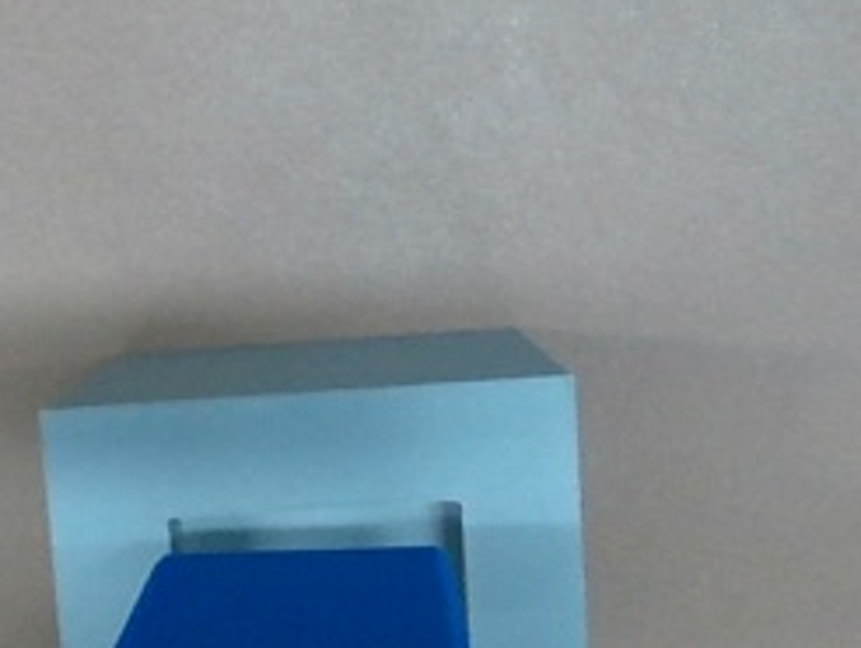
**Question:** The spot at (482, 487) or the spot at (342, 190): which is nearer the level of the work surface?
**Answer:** the spot at (342, 190)

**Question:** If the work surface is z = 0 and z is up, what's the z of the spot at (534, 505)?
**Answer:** 7.9 cm

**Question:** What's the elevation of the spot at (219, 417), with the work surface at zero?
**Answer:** 7.8 cm

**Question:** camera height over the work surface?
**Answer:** 30.2 cm

